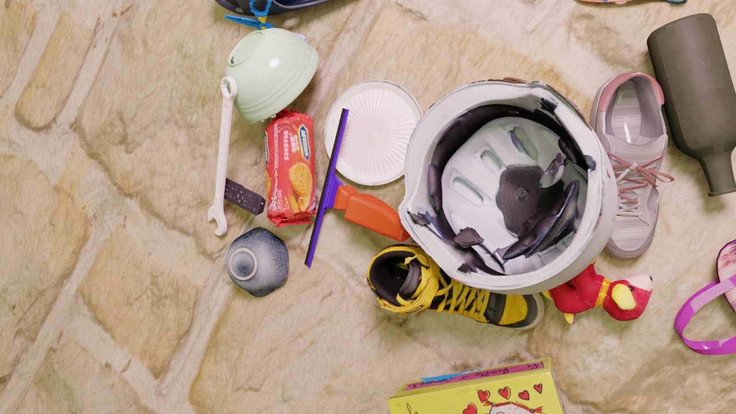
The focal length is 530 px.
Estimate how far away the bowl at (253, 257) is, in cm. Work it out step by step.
Edge pixels: (257, 227), (257, 297)
True span across the line of sight ≈ 10.9 cm
Apparent span = 297 − 227 = 70 px
Distance from the camera = focal length × true span ÷ apparent span = 530 × 10.9 ÷ 70 = 82.5 cm
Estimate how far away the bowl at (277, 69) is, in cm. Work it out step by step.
Edge pixels: (303, 37), (235, 106)
True span across the line of sight ≈ 14.1 cm
Apparent span = √((303 − 235)² + (106 − 37)²) = 97 px
Distance from the camera = focal length × true span ÷ apparent span = 530 × 14.1 ÷ 97 = 77.0 cm
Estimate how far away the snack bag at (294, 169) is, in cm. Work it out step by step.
Edge pixels: (289, 110), (292, 225)
True span across the line of sight ≈ 17.3 cm
Apparent span = √((292 − 289)² + (225 − 110)²) = 115 px
Distance from the camera = focal length × true span ÷ apparent span = 530 × 17.3 ÷ 115 = 79.7 cm
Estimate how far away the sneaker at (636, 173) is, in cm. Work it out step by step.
Edge pixels: (618, 74), (639, 256)
True span across the line of sight ≈ 22.1 cm
Apparent span = √((639 − 618)² + (256 − 74)²) = 183 px
Distance from the camera = focal length × true span ÷ apparent span = 530 × 22.1 ÷ 183 = 64.0 cm
